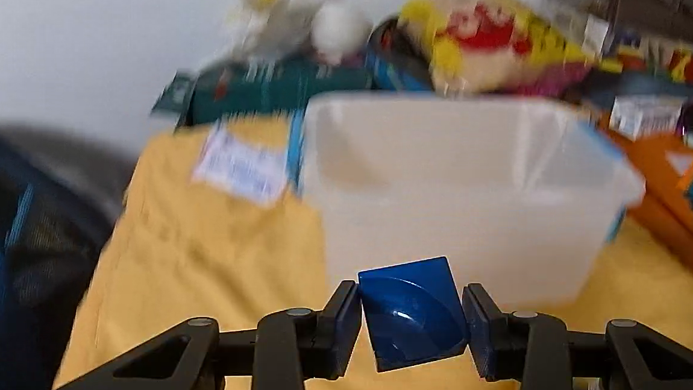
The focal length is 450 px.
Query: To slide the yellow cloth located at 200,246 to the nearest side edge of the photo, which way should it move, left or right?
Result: left
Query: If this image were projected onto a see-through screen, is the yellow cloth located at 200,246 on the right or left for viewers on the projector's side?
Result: left
